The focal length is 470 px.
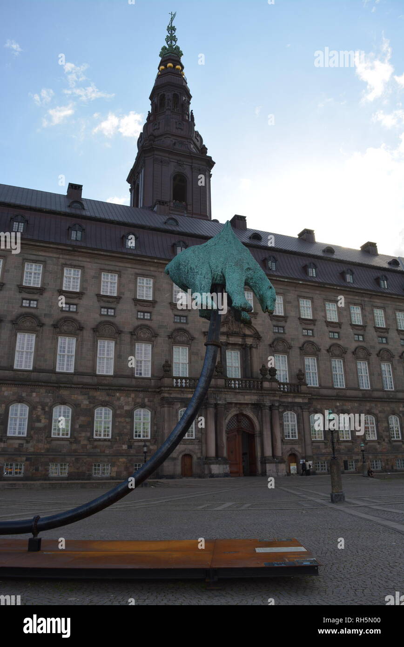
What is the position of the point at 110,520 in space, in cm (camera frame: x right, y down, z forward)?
(-268, 576, 1370)

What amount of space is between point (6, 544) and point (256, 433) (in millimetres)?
29549

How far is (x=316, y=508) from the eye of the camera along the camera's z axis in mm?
15453

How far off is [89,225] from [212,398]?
16935 mm

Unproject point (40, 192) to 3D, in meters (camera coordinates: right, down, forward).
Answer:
(-14.62, -11.83, 42.38)

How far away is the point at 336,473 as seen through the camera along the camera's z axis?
17.9 meters

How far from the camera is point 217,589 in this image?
20.0ft

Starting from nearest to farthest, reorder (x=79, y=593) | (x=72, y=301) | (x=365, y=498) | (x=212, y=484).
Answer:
(x=79, y=593)
(x=365, y=498)
(x=212, y=484)
(x=72, y=301)

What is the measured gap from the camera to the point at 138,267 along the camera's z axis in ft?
122

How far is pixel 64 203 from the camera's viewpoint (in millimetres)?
41312

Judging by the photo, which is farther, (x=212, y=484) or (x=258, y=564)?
(x=212, y=484)

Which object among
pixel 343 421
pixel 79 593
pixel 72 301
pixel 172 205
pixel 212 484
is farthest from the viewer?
pixel 172 205

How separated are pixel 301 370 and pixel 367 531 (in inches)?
1154

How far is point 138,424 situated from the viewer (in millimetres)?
33938

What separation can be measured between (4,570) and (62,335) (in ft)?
92.7

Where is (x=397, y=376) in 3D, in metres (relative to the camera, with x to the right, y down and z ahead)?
(18.72, 5.10, 44.72)

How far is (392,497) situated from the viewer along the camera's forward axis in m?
18.6

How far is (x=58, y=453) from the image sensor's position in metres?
31.2

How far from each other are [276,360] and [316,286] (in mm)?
8567

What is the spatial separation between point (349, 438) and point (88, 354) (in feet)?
78.0

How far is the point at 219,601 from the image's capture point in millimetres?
5590

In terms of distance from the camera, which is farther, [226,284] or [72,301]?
[72,301]

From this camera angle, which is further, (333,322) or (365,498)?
(333,322)
